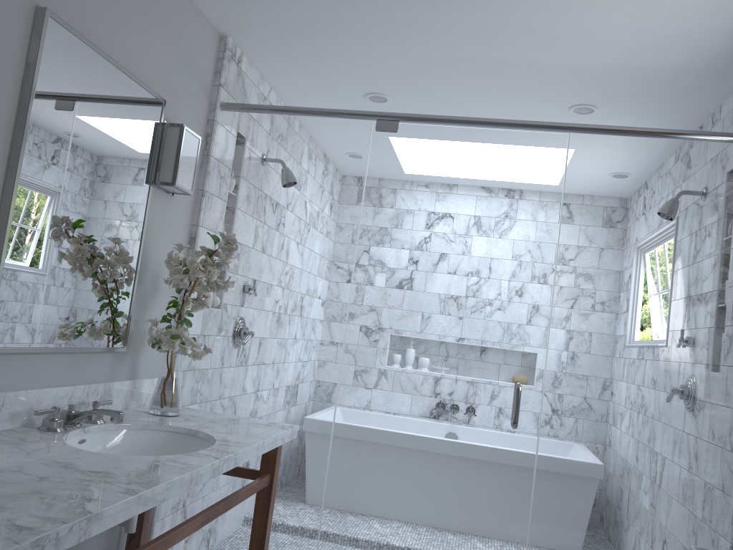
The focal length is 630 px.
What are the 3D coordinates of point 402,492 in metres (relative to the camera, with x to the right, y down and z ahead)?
(0.31, 1.87, 5.45)

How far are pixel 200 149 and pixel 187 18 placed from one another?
0.54 metres

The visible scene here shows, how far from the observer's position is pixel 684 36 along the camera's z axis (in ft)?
7.92

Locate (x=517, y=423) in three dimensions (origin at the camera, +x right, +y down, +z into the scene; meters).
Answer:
(0.59, 0.58, 2.47)

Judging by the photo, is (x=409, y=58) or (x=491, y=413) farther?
(x=491, y=413)

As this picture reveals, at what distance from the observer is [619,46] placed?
2.55 metres

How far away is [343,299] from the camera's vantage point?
7.24 metres

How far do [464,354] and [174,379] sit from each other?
4.70 m

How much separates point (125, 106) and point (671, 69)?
2202 millimetres

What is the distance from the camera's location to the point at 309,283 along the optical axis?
695 cm

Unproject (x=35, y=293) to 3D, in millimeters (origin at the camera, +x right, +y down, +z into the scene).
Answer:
(-976, 54, 1871)

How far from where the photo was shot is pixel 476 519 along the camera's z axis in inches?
209

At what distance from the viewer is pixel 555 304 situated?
692 cm

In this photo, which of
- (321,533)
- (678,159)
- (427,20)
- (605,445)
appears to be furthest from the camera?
(678,159)

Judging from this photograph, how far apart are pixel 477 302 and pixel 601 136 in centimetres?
222

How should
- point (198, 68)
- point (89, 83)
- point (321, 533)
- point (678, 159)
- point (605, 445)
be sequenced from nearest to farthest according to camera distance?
point (89, 83) → point (198, 68) → point (321, 533) → point (605, 445) → point (678, 159)

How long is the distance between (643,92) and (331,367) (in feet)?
15.3

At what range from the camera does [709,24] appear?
7.57ft

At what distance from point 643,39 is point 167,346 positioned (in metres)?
2.17

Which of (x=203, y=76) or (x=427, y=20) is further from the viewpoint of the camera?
(x=203, y=76)

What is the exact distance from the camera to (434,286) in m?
7.11

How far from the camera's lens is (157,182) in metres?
2.49

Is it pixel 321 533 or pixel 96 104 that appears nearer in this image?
pixel 96 104
